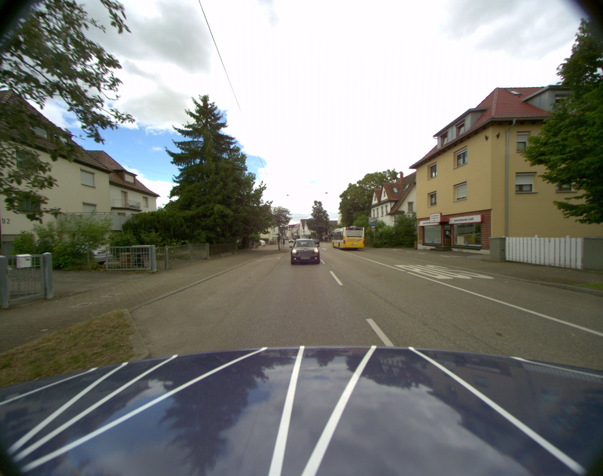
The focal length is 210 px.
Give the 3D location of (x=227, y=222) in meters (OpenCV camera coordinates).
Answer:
(-6.96, -1.66, 19.72)

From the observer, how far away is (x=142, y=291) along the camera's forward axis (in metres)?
7.27

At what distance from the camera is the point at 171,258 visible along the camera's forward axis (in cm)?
1158

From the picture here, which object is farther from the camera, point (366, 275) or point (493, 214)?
point (493, 214)

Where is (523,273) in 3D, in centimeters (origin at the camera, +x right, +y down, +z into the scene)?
(895, 133, 860)

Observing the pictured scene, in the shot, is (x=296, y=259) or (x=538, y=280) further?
(x=296, y=259)

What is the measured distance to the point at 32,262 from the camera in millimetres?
5488

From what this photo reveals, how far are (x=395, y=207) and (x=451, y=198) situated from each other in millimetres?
11832

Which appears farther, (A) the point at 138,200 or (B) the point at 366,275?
(A) the point at 138,200

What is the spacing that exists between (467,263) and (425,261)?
226 centimetres

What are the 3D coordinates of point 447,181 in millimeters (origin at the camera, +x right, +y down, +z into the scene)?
(12881, -5259, 18878)

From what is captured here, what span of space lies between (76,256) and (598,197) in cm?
2083

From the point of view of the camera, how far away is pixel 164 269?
35.7 ft

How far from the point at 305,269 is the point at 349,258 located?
6.46 meters

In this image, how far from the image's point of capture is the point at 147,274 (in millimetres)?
9844

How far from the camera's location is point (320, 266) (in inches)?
489

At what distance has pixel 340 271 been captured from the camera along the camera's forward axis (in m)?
10.2

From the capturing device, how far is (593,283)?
6575mm

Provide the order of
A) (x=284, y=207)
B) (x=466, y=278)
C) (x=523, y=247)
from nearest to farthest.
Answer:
(x=466, y=278), (x=523, y=247), (x=284, y=207)

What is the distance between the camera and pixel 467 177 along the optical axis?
16600 mm

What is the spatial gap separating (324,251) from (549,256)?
62.3 ft

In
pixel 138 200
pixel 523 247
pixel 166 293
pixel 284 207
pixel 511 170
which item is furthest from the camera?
pixel 138 200

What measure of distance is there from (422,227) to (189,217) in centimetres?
2366
